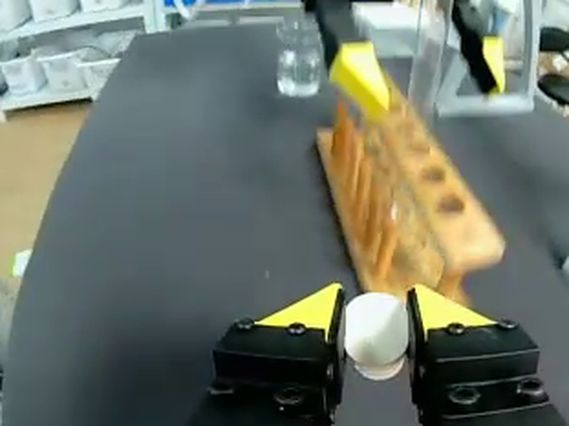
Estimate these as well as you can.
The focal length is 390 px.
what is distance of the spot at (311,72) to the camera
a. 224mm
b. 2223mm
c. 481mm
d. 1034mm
c
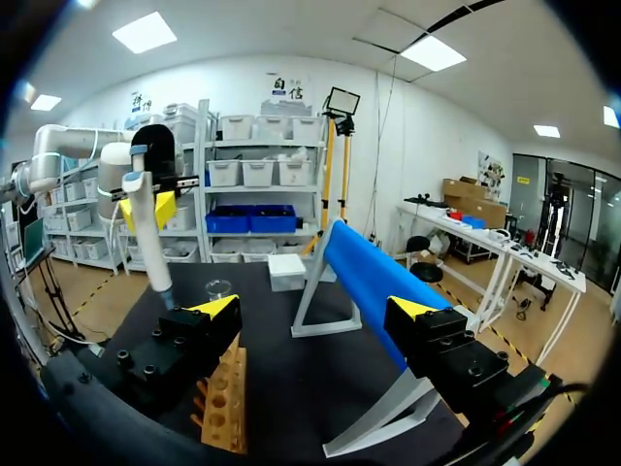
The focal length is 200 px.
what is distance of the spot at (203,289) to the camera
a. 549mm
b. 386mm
a
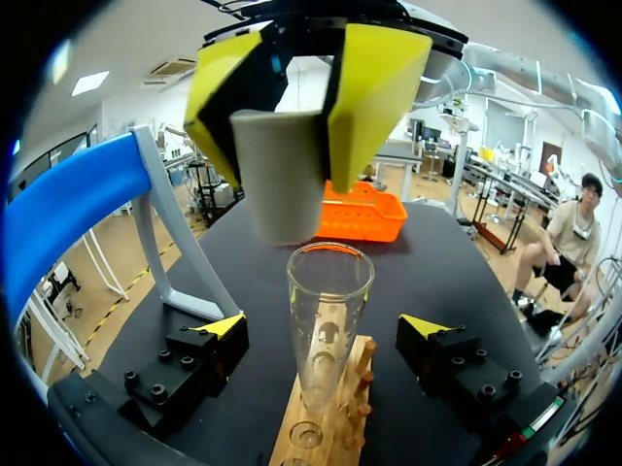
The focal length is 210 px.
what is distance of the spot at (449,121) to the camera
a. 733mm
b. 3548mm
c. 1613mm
c
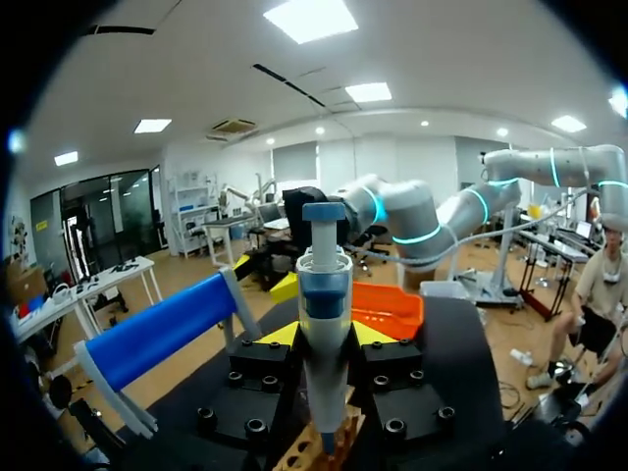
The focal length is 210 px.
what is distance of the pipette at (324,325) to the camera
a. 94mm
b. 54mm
a
